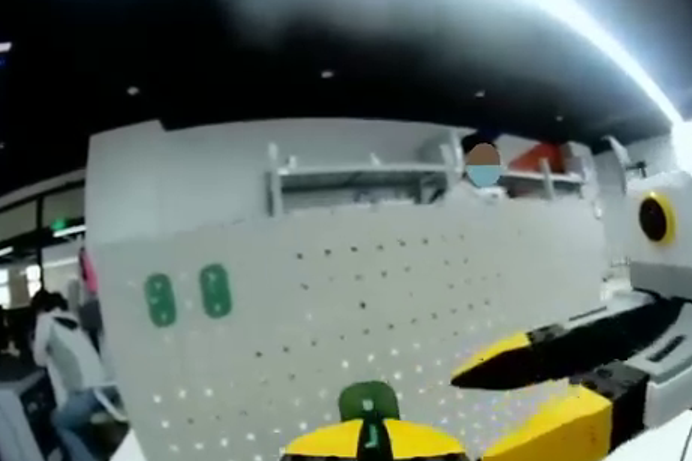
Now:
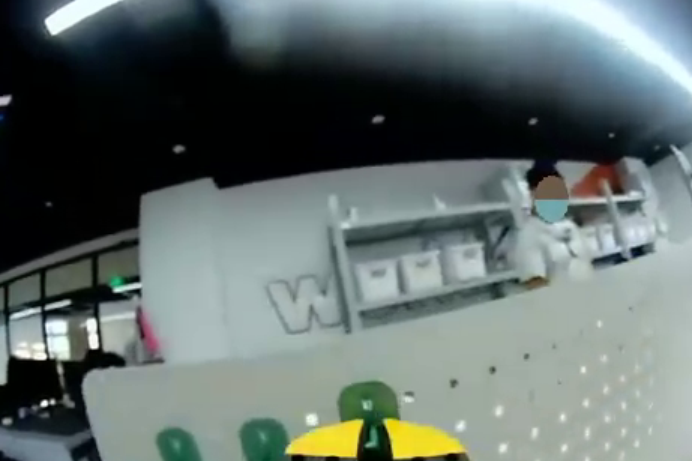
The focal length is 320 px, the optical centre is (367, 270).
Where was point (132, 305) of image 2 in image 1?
[76, 247]
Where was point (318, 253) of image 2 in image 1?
[255, 199]
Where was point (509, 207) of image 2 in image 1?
[444, 170]
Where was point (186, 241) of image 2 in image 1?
[131, 181]
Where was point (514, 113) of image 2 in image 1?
[463, 84]
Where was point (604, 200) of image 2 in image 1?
[541, 176]
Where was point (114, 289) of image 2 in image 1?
[56, 232]
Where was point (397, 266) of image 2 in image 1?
[329, 215]
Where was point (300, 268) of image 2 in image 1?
[237, 212]
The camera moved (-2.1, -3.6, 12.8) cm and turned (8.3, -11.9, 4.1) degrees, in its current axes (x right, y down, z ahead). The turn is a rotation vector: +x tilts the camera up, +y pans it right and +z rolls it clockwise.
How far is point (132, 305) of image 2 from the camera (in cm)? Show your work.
Match in image 1: (76, 247)
Lens distortion: too large to triangulate
Depth by eye ≈ 276.6 cm
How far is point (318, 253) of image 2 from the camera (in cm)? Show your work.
Match in image 1: (255, 199)
Lens distortion: too large to triangulate
Depth by eye ≈ 270.9 cm
